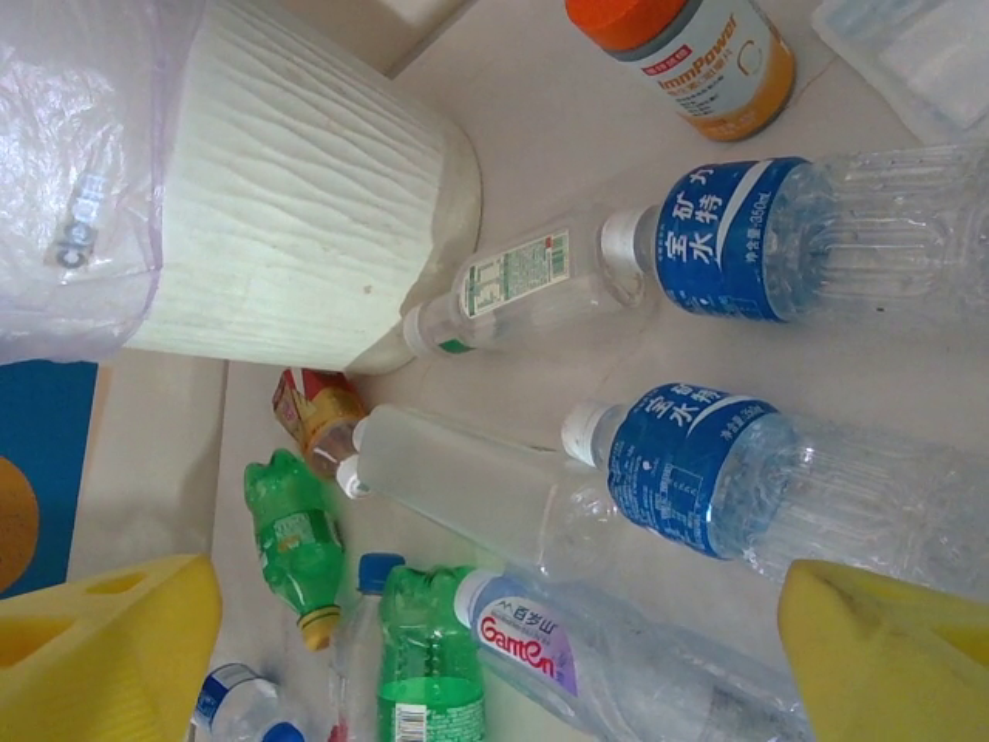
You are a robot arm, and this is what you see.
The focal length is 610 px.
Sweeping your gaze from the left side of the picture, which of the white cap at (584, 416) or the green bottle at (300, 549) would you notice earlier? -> The green bottle.
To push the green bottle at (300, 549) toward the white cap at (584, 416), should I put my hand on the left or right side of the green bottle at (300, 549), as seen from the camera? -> Left.
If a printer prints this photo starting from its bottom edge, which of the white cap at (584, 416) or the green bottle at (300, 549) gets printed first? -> The green bottle.
